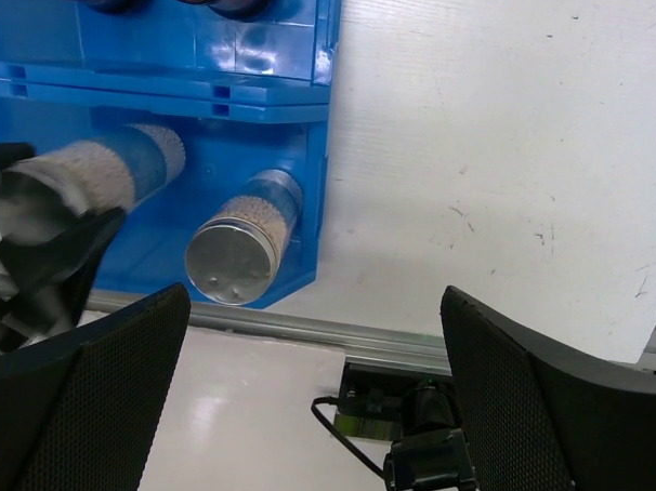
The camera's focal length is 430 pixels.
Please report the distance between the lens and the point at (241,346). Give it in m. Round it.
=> 0.47m
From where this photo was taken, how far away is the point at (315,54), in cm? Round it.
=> 31cm
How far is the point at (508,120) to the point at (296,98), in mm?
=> 195mm
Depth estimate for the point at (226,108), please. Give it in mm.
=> 272mm
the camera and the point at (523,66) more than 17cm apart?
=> Yes
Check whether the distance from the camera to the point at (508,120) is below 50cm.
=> Yes
